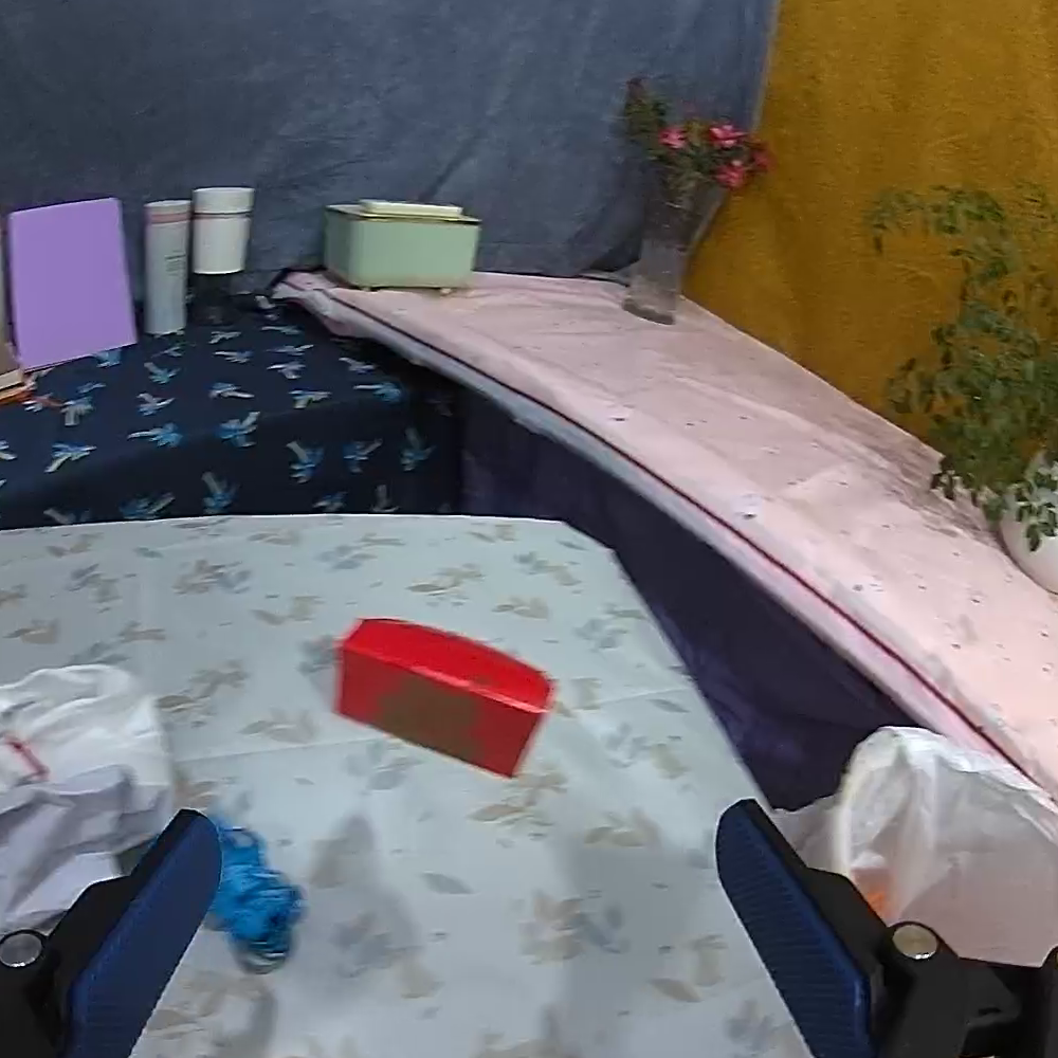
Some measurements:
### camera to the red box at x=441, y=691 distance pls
around 26.6 centimetres

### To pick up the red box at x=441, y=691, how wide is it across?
around 5.3 centimetres

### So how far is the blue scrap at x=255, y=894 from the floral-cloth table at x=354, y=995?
around 5.3 centimetres

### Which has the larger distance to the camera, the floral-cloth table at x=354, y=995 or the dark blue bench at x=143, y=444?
the dark blue bench

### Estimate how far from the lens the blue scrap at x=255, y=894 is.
around 19.8 centimetres

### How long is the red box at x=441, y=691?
around 9.0 centimetres

